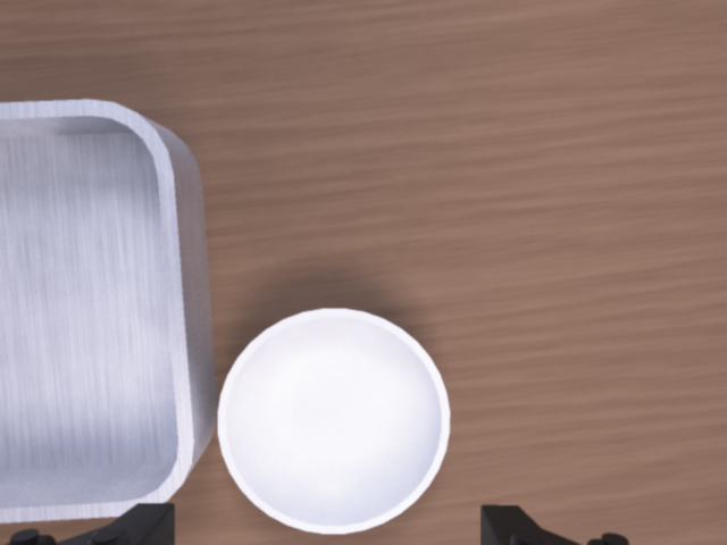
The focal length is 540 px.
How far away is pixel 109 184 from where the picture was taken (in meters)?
0.22

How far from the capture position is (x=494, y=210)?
225mm

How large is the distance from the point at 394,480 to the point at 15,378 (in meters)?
0.16

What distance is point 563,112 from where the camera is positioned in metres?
0.22

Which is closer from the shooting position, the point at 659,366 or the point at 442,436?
the point at 442,436

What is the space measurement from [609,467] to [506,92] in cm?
16.7

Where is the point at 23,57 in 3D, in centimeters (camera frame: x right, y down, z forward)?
(-13.5, -8.6, 21.5)

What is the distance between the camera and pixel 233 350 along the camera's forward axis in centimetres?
22.7

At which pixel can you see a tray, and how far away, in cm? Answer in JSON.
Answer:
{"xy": [100, 311], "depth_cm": 22.1}

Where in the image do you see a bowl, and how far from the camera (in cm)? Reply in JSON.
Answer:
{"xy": [333, 420], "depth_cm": 22.7}

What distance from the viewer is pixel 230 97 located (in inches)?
8.59

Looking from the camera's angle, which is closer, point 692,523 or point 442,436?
point 442,436

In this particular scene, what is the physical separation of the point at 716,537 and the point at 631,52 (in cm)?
21.5

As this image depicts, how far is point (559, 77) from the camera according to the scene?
221 millimetres

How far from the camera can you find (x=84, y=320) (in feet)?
0.73

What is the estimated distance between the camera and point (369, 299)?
227 millimetres

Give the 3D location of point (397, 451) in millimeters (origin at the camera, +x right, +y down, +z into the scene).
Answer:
(14, 75, 226)

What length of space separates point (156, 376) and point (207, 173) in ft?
0.28
